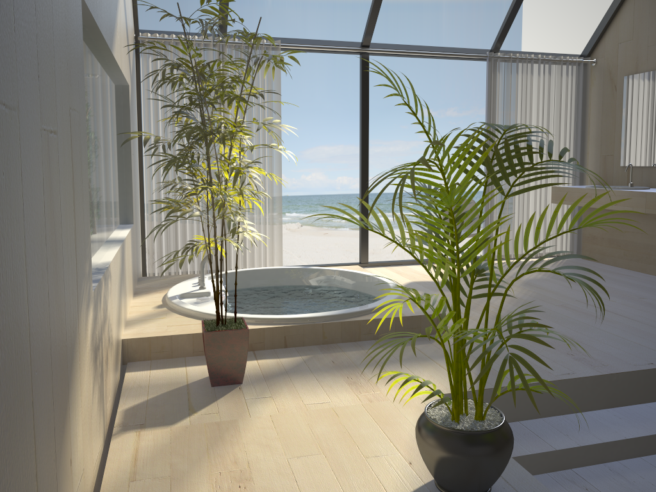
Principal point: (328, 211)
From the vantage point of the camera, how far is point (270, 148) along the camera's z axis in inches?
201

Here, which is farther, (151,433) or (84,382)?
(151,433)

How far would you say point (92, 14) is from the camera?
2.08 metres

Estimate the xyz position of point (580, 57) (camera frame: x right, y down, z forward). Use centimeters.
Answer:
(262, -160, 589)

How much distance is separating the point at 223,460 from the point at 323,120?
14.2 meters

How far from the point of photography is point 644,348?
311 centimetres

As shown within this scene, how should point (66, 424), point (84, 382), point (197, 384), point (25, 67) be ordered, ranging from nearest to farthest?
1. point (25, 67)
2. point (66, 424)
3. point (84, 382)
4. point (197, 384)

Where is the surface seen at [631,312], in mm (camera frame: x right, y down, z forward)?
(2063, 682, 3856)

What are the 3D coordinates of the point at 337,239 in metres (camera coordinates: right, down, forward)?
(0.26, 0.79, 16.06)

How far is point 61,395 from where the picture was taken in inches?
52.5

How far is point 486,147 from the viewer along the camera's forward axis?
185 cm

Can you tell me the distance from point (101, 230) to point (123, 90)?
1691mm

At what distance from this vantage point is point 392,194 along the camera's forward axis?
16061 mm

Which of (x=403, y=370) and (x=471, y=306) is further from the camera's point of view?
(x=471, y=306)

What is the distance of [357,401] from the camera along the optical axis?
2422mm

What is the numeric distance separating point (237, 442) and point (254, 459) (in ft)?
0.46

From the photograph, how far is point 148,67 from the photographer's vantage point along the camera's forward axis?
187 inches

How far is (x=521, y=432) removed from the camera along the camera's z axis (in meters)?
2.50

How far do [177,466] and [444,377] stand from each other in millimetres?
1323

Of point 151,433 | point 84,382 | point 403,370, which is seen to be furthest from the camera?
point 403,370

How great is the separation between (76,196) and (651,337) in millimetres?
3181

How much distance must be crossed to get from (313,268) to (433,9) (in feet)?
42.3

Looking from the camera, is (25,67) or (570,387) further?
(570,387)
